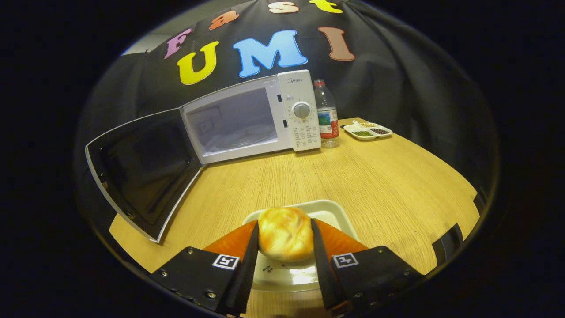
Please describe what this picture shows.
A gripper with two jaws is positioned around a round, golden-brown, bread-like item at a pale tray on a wooden table, with an open white microwave, a bottle and a small divided dish behind it and colourful letters on a dark backdrop.
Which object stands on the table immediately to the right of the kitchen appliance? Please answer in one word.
Bottle
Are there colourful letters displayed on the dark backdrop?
Yes, colourful letters are displayed on the dark backdrop.
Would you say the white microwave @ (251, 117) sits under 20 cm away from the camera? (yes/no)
no
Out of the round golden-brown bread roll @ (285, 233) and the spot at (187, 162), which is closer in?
The round golden-brown bread roll @ (285, 233) is the nearer one.
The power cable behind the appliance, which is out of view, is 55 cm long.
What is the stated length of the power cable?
The stated length of the power cable is 55 cm.
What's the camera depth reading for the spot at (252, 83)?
Estimated at 29.2 cm.
